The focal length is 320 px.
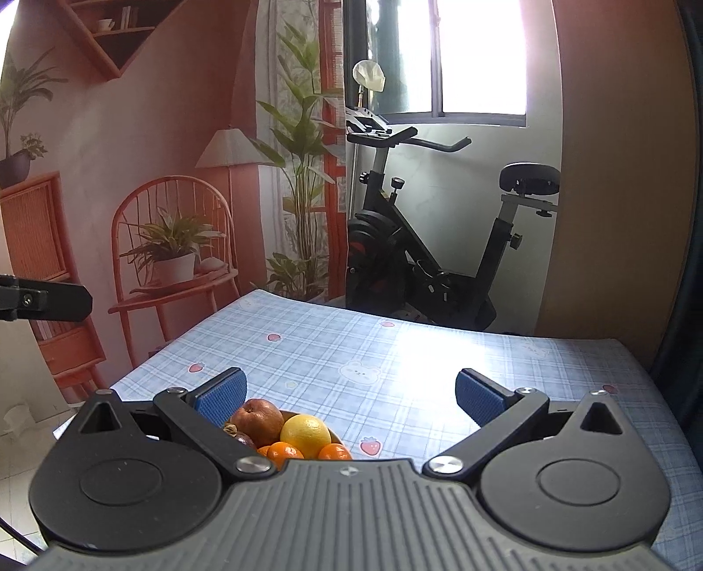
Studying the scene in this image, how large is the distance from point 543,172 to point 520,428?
2.966 ft

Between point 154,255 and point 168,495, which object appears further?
point 154,255

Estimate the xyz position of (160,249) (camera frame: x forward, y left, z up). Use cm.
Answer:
(85.6, 54.6, 12.2)

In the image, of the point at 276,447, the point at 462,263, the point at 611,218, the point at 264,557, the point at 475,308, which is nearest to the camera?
the point at 264,557

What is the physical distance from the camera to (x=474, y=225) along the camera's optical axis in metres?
1.335

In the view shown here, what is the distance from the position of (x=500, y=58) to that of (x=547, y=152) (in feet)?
1.806

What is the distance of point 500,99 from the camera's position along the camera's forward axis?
1.186 metres

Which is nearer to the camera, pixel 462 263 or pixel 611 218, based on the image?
pixel 611 218

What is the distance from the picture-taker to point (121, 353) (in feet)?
2.718

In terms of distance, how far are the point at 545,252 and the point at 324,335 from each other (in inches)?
37.85

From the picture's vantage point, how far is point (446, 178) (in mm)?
1355

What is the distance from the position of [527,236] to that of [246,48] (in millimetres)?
1206

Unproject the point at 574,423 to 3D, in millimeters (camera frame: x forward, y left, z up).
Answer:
(62, -57, -33)

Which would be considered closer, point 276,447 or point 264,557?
point 264,557

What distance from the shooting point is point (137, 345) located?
2.839 feet

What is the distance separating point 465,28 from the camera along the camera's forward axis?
3.739ft

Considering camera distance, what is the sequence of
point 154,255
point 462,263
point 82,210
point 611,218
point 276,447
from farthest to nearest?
point 462,263, point 154,255, point 82,210, point 611,218, point 276,447

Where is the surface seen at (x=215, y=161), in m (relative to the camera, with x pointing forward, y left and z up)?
(0.892, 0.397, 0.392)

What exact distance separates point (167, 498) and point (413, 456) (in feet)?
1.150

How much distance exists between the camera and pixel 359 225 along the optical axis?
1.386 m

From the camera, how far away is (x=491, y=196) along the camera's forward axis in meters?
1.238

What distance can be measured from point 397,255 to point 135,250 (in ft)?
3.127

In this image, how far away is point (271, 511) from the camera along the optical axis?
0.148 ft
